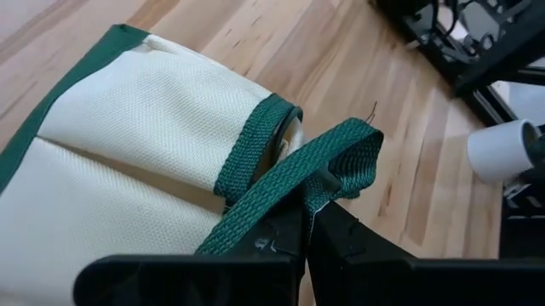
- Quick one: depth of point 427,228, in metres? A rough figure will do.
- 0.37 m
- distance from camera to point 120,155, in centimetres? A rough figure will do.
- 11 cm
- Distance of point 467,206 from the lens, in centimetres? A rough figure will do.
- 44 cm
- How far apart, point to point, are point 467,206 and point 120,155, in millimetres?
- 504 mm
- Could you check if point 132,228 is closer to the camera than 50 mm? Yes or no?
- no
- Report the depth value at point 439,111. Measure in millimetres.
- 458 mm
